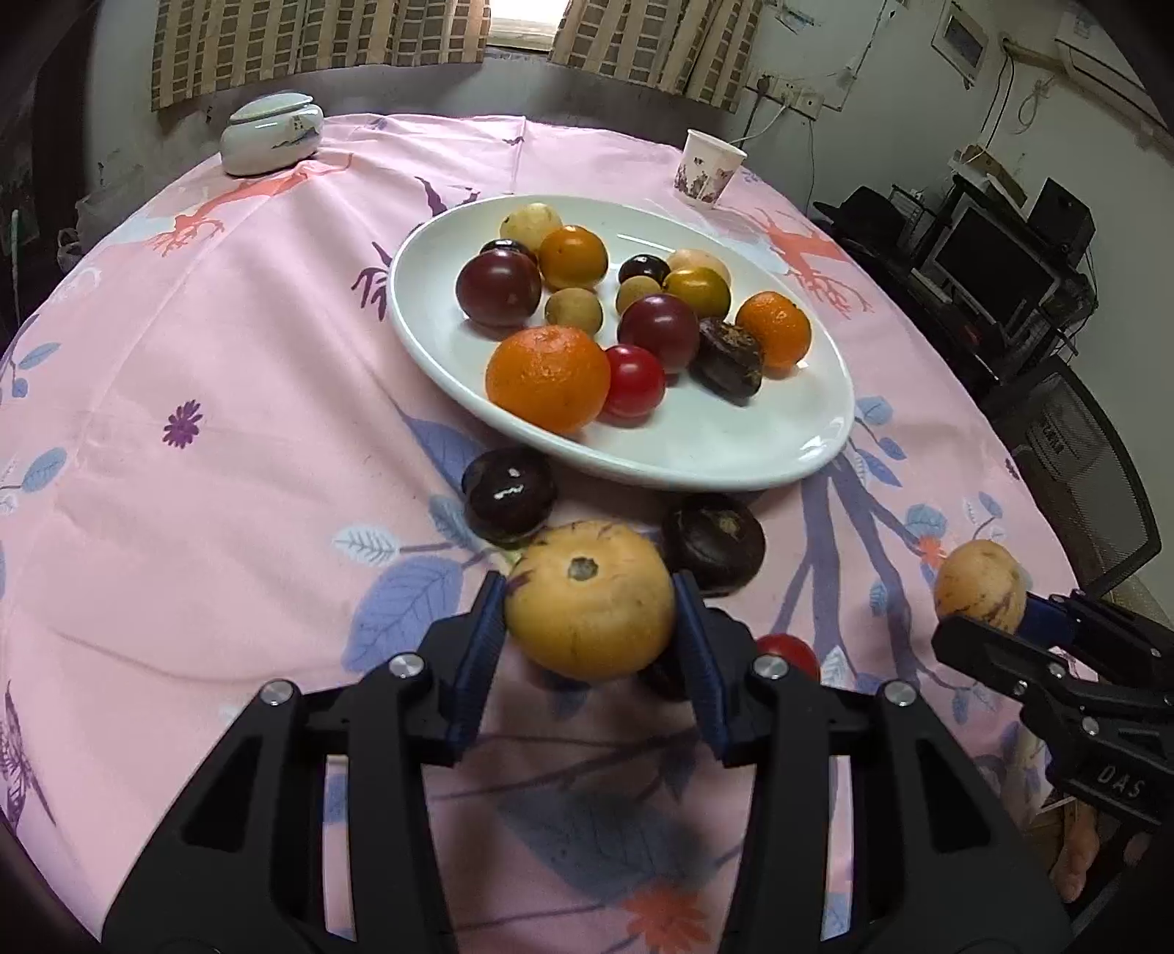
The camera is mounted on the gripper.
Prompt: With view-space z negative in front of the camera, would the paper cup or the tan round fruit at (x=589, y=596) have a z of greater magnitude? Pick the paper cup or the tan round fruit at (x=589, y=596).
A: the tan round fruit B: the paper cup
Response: B

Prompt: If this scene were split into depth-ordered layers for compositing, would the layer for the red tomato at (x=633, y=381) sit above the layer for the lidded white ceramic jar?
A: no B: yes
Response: B

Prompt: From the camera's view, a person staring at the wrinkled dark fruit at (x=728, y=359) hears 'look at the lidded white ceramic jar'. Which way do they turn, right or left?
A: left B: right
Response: A

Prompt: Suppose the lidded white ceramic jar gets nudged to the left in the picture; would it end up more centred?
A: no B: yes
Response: A

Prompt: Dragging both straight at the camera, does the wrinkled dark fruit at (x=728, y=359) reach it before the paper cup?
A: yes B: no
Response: A

